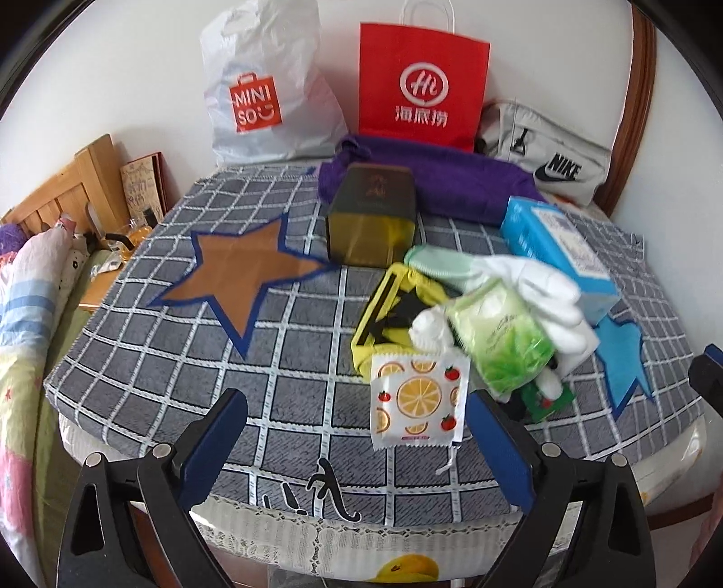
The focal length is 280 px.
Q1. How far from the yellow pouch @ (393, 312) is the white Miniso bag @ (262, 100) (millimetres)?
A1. 386

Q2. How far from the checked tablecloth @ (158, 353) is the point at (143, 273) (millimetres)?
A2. 121

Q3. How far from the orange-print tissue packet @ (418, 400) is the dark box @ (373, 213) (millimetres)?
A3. 152

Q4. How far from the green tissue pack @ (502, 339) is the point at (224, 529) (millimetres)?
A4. 226

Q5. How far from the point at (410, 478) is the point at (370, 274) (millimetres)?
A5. 180

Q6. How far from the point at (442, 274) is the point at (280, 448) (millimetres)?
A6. 185

